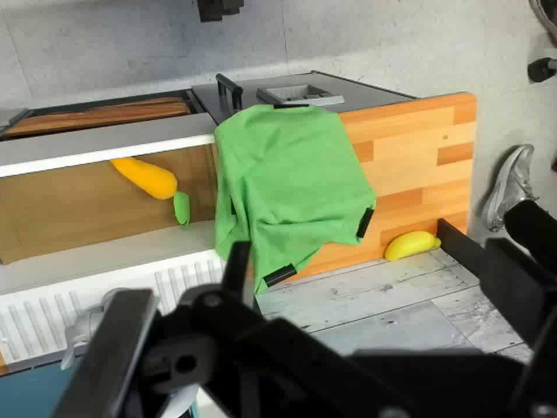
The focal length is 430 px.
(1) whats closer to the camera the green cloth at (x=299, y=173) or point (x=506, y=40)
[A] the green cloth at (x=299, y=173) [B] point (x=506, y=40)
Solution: [A] the green cloth at (x=299, y=173)
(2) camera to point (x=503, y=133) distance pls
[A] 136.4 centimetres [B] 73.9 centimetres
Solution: [A] 136.4 centimetres
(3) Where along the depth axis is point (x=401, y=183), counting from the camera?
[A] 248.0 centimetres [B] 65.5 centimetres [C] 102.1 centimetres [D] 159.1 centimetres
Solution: [B] 65.5 centimetres
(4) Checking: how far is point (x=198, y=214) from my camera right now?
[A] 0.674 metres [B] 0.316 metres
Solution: [A] 0.674 metres
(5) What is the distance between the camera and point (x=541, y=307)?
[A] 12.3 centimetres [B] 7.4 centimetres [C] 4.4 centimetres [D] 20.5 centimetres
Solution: [A] 12.3 centimetres
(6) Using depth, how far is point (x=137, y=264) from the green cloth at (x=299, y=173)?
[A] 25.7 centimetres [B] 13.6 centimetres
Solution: [A] 25.7 centimetres
